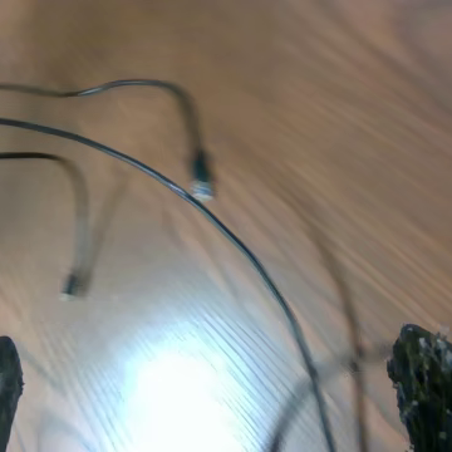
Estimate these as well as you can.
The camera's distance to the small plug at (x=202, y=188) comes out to 34.8 cm.
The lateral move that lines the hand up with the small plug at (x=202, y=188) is 0.5 cm to the right.
